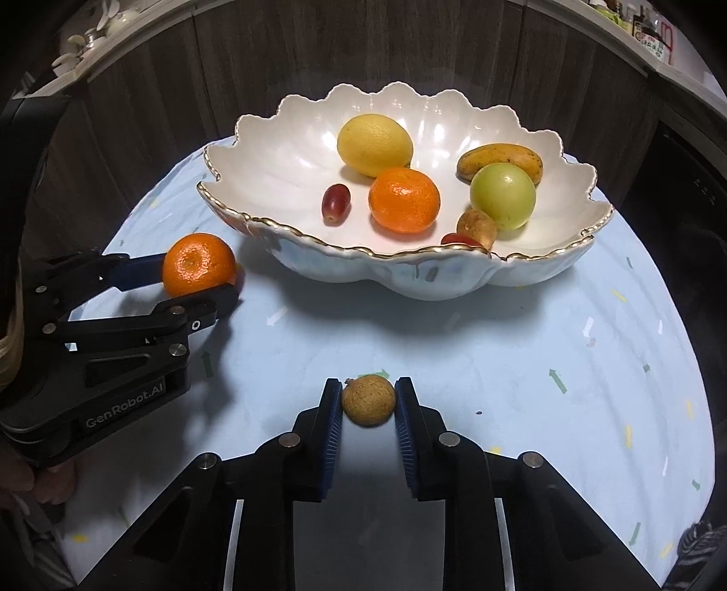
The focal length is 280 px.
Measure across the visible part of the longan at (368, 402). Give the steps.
Actual size ≈ 2.3 cm
Edges: (366, 374), (371, 427)
Size in the image = √((371 − 366)² + (427 − 374)²) = 53 px
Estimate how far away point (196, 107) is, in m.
0.38
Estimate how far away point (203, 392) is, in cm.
12.4
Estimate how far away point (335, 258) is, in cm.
9.8
